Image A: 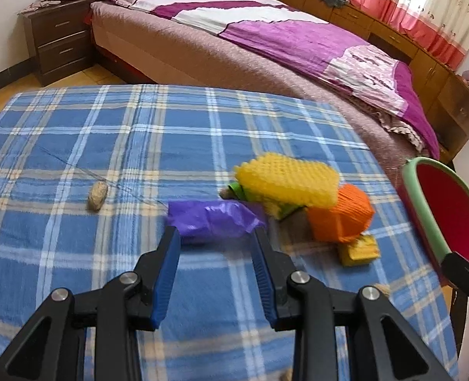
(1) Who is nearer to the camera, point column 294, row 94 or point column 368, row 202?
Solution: point column 368, row 202
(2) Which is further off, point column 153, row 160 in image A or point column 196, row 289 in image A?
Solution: point column 153, row 160 in image A
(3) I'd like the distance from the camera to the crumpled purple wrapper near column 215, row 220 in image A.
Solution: approximately 7.0 inches
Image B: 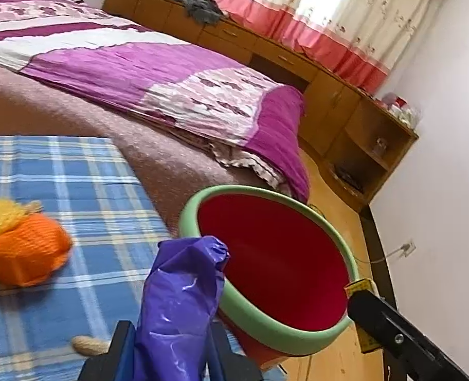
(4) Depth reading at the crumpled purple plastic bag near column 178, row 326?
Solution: approximately 4.1 inches
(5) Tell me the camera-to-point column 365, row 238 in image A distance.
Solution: approximately 8.1 inches
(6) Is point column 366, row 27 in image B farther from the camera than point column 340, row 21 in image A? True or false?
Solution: true
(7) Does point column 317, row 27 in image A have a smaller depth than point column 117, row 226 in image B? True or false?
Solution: false
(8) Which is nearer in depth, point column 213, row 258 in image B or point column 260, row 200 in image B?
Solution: point column 213, row 258 in image B
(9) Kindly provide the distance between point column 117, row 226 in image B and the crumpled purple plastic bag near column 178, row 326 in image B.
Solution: approximately 9.1 inches
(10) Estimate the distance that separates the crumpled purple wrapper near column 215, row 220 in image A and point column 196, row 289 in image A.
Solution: approximately 2.1 inches
